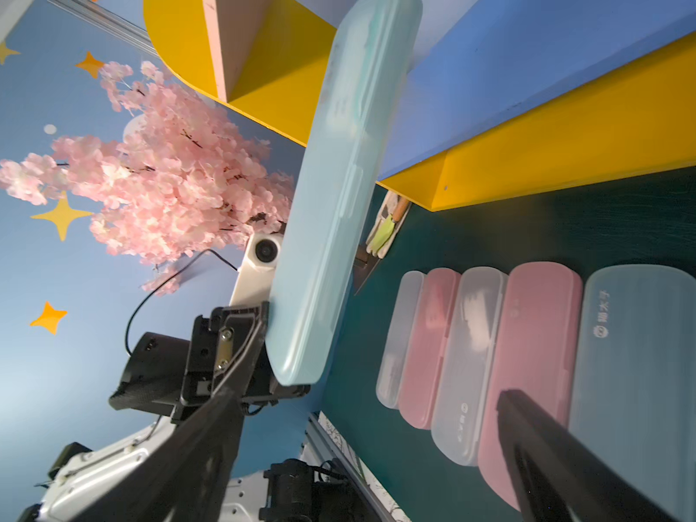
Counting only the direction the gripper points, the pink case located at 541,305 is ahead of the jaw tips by 7 in.
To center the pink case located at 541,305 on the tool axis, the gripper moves 7 in to the right and 4 in down.
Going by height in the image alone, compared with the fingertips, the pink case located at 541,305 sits higher.
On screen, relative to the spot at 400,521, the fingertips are higher.
